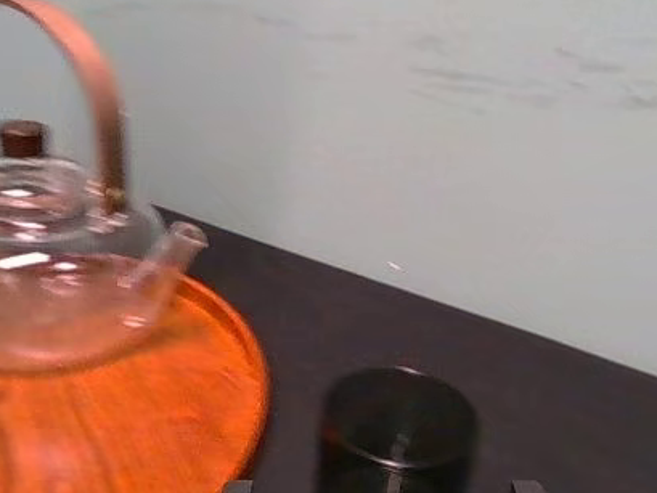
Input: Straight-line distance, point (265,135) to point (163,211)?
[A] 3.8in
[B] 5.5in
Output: [B] 5.5in
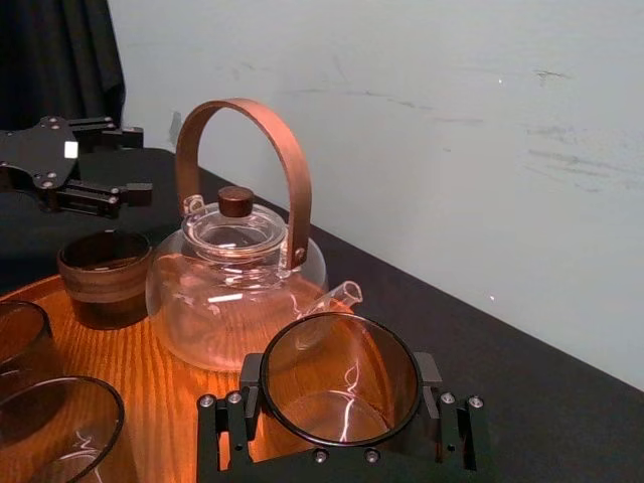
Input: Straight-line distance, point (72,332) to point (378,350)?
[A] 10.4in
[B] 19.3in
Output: [A] 10.4in
